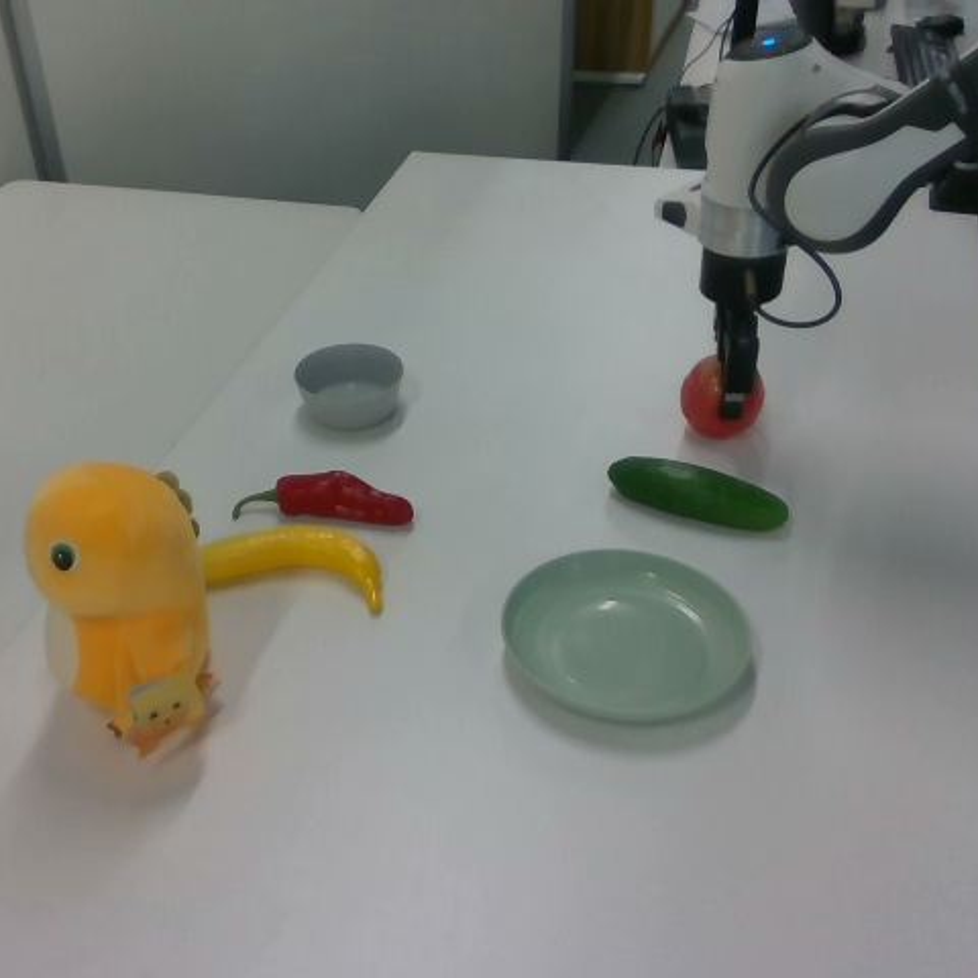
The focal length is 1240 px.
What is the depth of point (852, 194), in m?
0.939
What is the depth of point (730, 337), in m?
1.163
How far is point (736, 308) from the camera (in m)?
1.144
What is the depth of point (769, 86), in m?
1.012
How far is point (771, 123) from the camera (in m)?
1.027
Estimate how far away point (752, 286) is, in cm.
112.8
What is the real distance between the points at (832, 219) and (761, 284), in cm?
17.5
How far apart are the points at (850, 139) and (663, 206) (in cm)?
24.6
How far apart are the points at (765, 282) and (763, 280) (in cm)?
0.4
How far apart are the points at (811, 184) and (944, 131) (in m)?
0.096
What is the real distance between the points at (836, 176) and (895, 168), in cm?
4.1
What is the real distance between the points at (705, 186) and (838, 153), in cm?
17.4
